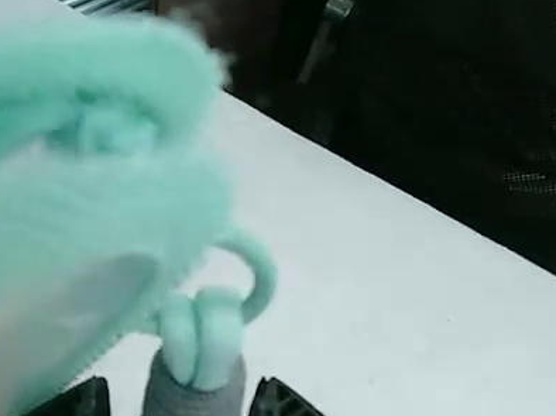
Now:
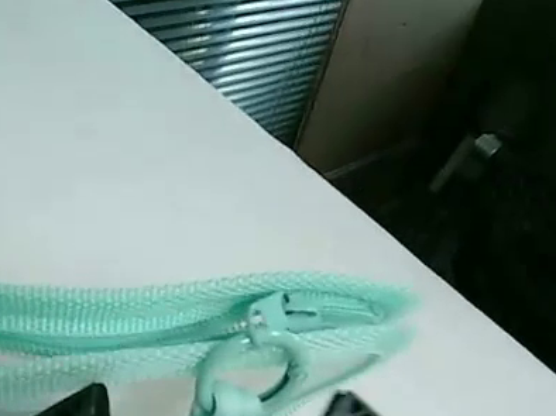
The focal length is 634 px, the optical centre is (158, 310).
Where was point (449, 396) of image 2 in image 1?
[349, 287]
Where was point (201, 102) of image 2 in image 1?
out of view
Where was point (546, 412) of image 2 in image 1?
[462, 277]
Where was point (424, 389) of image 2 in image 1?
[318, 287]
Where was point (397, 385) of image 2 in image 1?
[286, 290]
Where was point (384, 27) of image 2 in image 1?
out of view
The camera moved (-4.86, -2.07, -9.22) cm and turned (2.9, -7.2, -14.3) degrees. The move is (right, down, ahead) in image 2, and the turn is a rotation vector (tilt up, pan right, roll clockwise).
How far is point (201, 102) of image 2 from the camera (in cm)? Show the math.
Match in image 1: out of view, so can't triangulate
Estimated depth ≈ 55.2 cm
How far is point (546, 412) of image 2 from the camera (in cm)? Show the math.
Match in image 1: (462, 277)
Lens distortion: small
Without the rotation = (462, 277) rotated by (-2.9, 7.2, 14.3) degrees = (561, 400)
Shift in x = 561 - 546 = 15 px
Pixels from centre = 561 - 158 = 403 px
Depth = (focal length * move right - pixels from centre * move ahead) / shift = (634 * (-4.86) - 403 * (-9.22)) / 15 = (-3081.24 - (-3715.66)) / 15 = 634.42 / 15 = 42.3 cm
